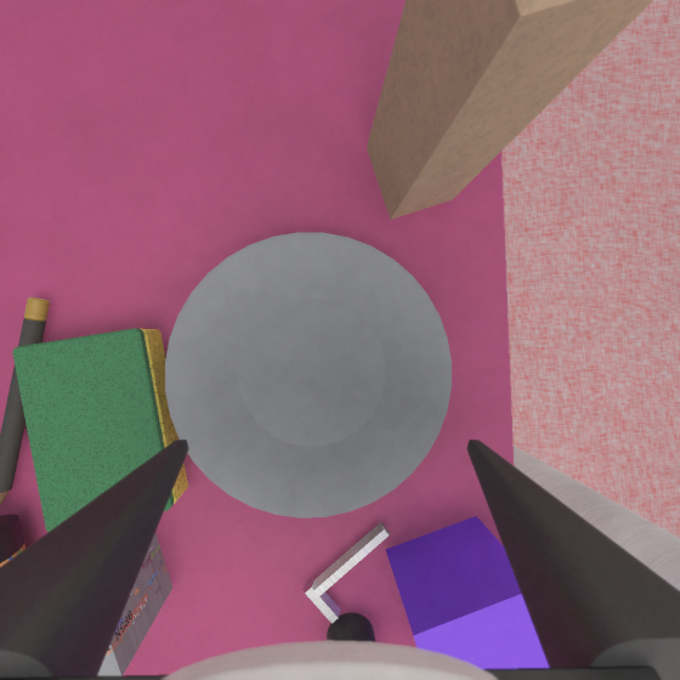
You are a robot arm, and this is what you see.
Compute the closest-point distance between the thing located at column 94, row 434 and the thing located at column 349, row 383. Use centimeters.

0.5

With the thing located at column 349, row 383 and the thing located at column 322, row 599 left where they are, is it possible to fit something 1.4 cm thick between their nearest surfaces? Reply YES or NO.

YES.

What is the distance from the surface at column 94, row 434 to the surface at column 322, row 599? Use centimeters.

16.3

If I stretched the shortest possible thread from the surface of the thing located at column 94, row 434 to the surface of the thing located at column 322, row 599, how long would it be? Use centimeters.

9.5

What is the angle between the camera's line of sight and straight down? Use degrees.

4

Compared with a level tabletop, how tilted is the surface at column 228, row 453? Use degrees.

29

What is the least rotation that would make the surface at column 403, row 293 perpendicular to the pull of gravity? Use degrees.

29

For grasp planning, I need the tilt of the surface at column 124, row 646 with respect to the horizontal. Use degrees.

90

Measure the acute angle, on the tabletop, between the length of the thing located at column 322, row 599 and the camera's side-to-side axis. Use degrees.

40

